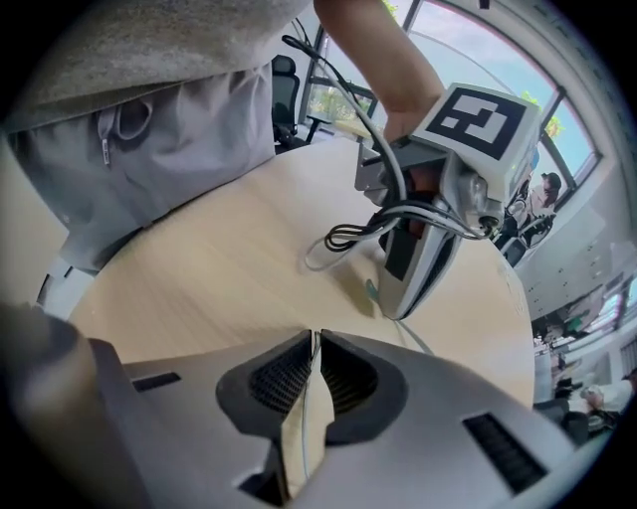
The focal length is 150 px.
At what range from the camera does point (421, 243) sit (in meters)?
0.101

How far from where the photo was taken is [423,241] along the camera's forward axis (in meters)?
0.099

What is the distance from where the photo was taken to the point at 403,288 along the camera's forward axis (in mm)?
119

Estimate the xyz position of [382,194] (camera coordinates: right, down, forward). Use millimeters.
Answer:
(63, -63, 135)

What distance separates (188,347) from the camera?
95 millimetres

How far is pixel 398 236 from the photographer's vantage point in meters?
0.113

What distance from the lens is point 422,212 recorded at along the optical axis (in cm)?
8.9

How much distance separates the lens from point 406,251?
0.364ft

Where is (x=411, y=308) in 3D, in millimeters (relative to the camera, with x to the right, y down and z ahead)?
(92, 50, 131)

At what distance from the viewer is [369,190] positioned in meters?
0.148

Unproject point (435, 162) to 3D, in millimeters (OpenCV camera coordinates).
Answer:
(83, -68, 80)

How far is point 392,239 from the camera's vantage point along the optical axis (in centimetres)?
11.8
